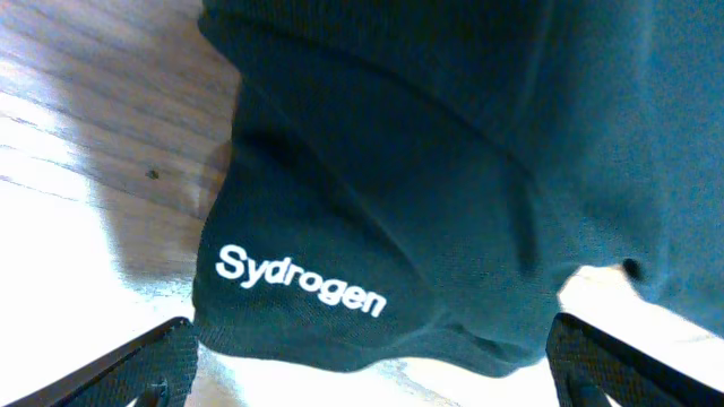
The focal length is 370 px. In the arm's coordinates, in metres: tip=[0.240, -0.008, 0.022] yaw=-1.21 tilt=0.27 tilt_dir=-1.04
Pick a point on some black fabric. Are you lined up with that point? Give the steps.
Black fabric: at (479, 140)
Going straight down, the gripper lands at: (339, 274)
Gap right in the image ≈ 0.047 m
Gap up in the image ≈ 0.041 m
Image right, in the arm's axes = (cos(yaw), sin(yaw)) = (cos(-1.21), sin(-1.21)) = (0.353, -0.936)
Image up, in the arm's axes = (-sin(yaw), cos(yaw)) = (0.936, 0.353)
Move = gap right · image right + gap up · image up = 0.047 · (0.353, -0.936) + 0.041 · (0.936, 0.353) = (0.055, -0.030) m
Target = tip + move = (0.240, -0.008) + (0.055, -0.030) = (0.295, -0.038) m
Length of the move = √(0.055² + (-0.030)²) = 0.063 m
Lined up (within 0.02 m)? 0.063 ≥ 0.02, so no
